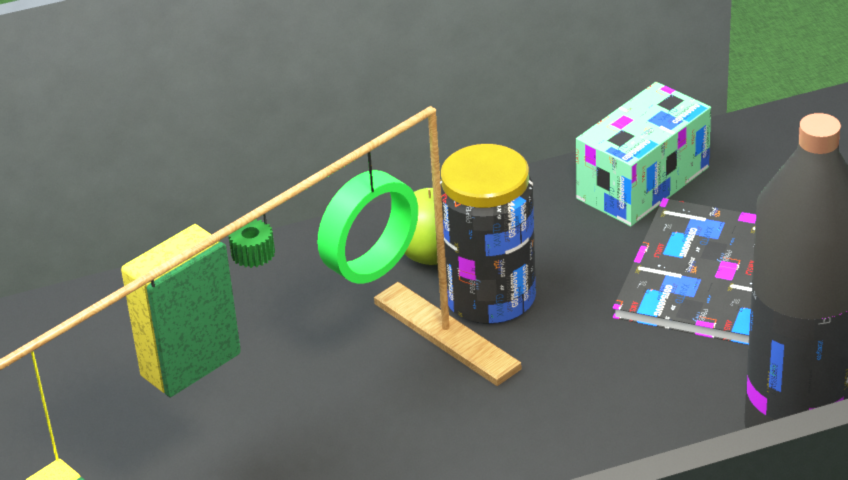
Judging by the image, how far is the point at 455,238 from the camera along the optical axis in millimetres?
1834

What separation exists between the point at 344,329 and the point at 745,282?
366mm

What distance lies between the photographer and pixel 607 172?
1971 mm

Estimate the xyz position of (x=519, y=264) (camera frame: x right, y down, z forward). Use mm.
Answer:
(85, 22, 1852)

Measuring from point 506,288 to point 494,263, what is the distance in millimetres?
33

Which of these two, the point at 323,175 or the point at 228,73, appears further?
the point at 228,73

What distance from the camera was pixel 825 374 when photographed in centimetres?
167.8

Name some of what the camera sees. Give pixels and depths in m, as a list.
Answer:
- jar [488,233]: 1.817 m
- gear [252,244]: 1.620 m

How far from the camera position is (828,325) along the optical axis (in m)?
1.644

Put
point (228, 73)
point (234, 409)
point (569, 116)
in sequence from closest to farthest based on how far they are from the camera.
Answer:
point (234, 409)
point (228, 73)
point (569, 116)

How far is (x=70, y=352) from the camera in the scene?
6.206ft

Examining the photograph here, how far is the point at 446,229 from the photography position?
1.840 meters

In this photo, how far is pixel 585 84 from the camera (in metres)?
2.459

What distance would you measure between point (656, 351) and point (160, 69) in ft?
2.276

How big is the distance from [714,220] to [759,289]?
31.8 centimetres

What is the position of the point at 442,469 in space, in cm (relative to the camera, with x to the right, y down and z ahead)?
(1.5, 19.2, 175.0)

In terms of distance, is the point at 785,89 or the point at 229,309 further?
the point at 785,89

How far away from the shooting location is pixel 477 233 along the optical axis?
1818 mm
